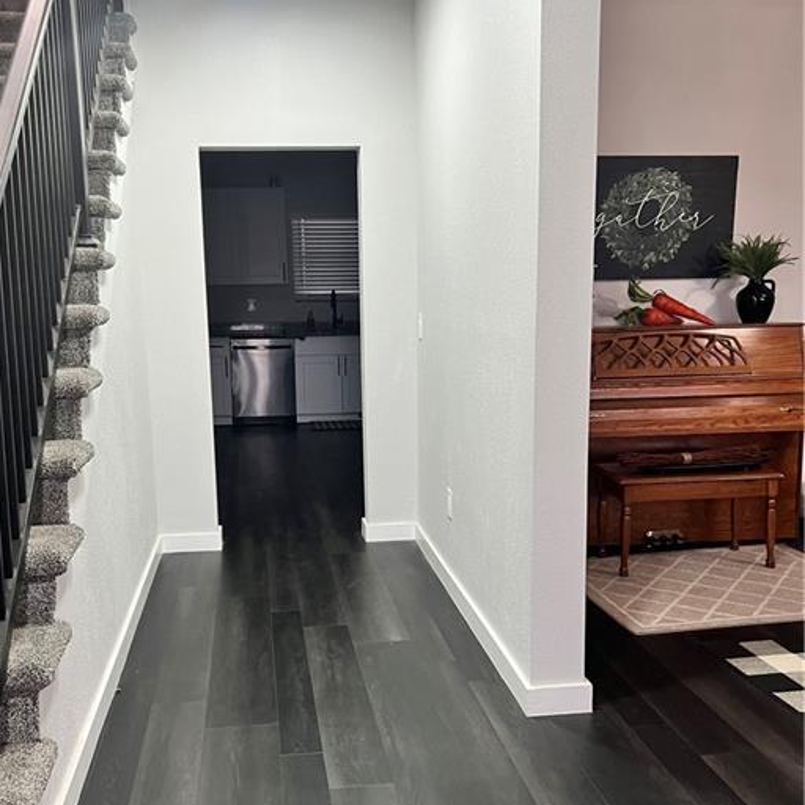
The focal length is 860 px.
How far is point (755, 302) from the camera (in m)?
4.344
